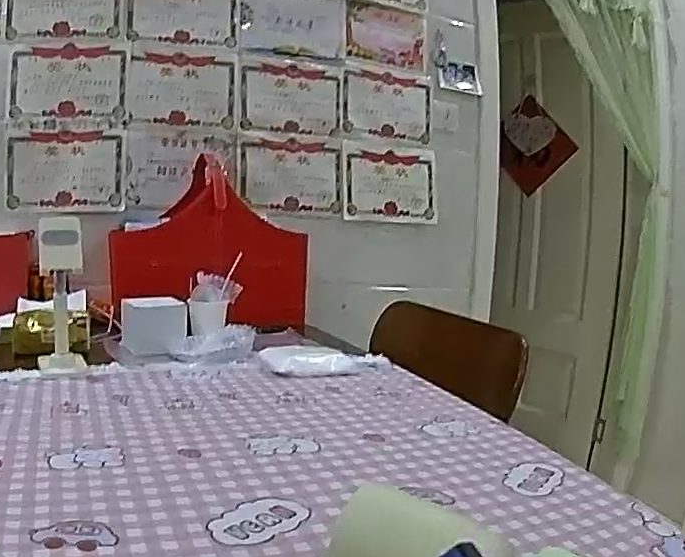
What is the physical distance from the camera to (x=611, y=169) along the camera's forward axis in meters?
2.28

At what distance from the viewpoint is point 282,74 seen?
1.48 meters

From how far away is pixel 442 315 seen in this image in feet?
3.87

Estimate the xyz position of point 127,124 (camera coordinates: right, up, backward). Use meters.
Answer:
(-0.473, 0.367, -1.330)

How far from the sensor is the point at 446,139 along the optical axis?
66.90 inches

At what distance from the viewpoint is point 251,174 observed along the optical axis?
1468 millimetres

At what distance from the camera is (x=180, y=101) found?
1.38 meters

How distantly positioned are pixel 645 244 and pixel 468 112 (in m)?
0.94

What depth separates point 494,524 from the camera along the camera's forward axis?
0.49m

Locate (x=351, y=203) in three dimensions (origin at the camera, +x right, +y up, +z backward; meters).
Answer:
(0.027, 0.193, -1.589)

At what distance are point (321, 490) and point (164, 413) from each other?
25.9 cm

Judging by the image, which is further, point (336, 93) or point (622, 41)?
point (622, 41)

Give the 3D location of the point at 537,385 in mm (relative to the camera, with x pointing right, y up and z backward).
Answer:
(840, -419, -2512)

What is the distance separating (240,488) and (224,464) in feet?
0.19

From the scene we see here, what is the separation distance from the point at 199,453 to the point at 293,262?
0.76 m

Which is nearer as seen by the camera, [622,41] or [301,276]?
[301,276]

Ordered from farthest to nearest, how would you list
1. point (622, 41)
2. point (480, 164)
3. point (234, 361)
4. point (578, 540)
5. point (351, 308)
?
point (622, 41) → point (480, 164) → point (351, 308) → point (234, 361) → point (578, 540)

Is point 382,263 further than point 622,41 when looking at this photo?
No

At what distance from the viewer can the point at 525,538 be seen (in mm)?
466

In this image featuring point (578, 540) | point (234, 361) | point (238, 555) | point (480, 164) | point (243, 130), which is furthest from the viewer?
point (480, 164)

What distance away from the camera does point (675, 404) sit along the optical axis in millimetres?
2118

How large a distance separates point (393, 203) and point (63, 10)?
956 millimetres

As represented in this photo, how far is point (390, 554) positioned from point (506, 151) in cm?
245.3
